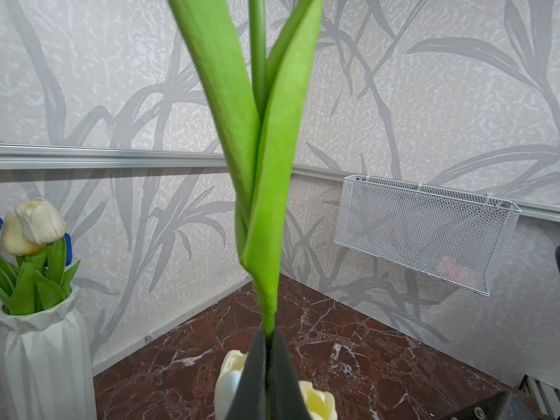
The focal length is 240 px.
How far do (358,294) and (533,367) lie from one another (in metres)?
0.404

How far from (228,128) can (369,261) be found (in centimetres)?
76.5

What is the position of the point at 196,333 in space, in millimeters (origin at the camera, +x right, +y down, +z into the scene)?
(-201, 279, 561)

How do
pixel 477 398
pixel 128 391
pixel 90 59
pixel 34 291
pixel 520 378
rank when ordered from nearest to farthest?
pixel 34 291, pixel 90 59, pixel 128 391, pixel 477 398, pixel 520 378

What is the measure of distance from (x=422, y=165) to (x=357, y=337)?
0.454m

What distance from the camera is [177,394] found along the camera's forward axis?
0.426 m

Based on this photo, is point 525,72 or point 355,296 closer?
point 525,72

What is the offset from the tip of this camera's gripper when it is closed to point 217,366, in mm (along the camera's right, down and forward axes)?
(-127, 256, 394)

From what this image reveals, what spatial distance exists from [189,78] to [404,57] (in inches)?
21.47

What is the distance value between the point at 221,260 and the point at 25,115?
20.62 inches

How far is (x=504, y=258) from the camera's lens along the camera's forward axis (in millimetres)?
573

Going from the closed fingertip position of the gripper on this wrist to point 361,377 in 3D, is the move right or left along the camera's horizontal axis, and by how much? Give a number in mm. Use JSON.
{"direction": "right", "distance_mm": 178}

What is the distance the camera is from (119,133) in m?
0.422

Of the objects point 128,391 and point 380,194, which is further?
point 380,194

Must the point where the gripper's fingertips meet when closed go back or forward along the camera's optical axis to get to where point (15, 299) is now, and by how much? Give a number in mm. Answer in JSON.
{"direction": "forward", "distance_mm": 135}

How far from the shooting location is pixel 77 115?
14.46 inches

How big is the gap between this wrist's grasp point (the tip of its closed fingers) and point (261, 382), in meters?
0.027

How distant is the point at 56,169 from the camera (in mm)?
360

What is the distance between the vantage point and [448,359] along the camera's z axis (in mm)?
595

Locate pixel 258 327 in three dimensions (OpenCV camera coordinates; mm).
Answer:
(-56, 284, 609)

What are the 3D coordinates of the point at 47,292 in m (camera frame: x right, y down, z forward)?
(-0.252, 0.083, 0.244)

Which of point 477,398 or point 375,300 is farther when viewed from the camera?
point 375,300

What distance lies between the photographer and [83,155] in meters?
0.351

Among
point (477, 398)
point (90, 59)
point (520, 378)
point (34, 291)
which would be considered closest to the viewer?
point (34, 291)

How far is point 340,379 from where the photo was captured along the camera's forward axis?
0.501 meters

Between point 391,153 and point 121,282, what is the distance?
734 millimetres

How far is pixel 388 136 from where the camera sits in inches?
26.44
